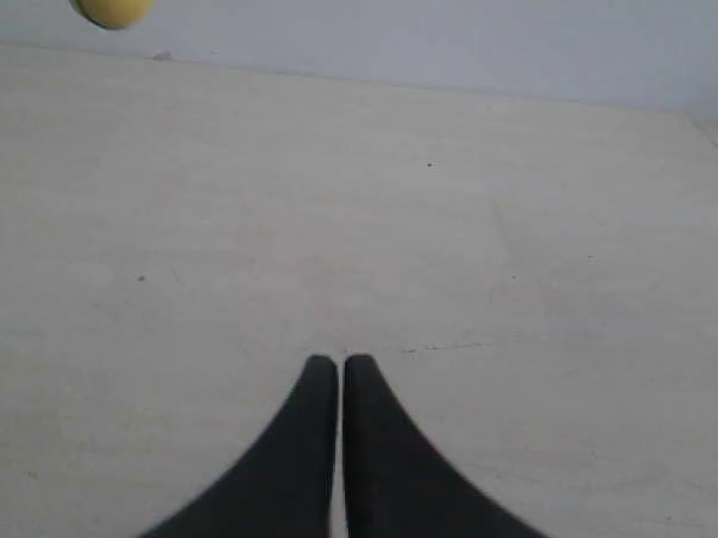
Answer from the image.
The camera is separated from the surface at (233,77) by 62.0 centimeters.
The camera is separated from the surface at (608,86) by 63.1 centimeters.
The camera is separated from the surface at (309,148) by 51.4 centimeters.
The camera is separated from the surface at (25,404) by 28.7 centimeters.
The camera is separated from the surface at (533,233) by 44.2 centimeters.
